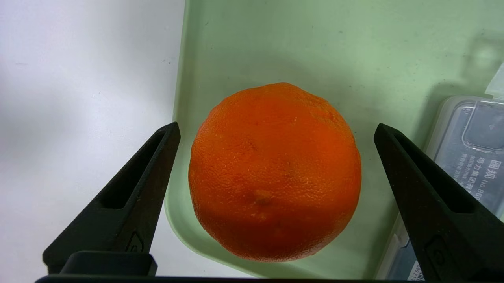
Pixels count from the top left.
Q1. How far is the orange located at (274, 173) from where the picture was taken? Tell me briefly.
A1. Estimated at 79 mm.

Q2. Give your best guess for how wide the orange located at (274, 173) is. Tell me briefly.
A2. Close to 62 mm.

